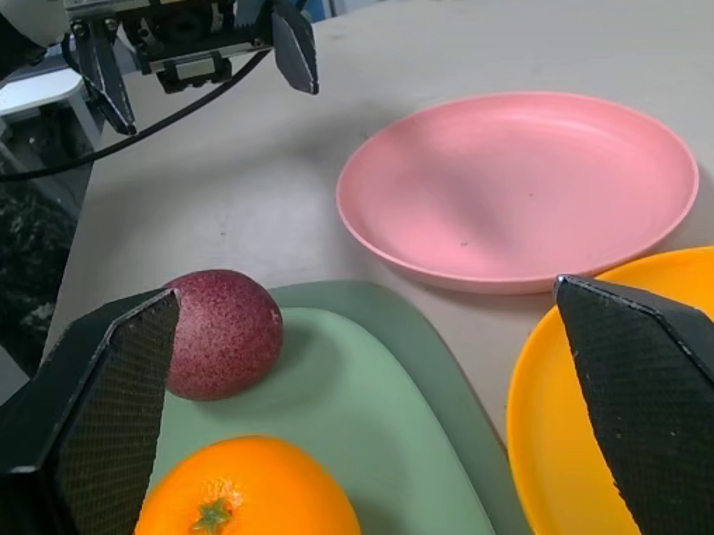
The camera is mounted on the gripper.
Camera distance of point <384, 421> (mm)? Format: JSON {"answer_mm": 238}
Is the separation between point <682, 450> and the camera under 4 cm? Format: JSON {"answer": false}
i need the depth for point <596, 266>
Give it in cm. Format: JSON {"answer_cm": 25.3}
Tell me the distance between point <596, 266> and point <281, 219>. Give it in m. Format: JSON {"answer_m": 0.196}
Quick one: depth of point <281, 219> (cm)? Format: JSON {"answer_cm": 36.8}
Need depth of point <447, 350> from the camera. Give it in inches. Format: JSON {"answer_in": 10.3}
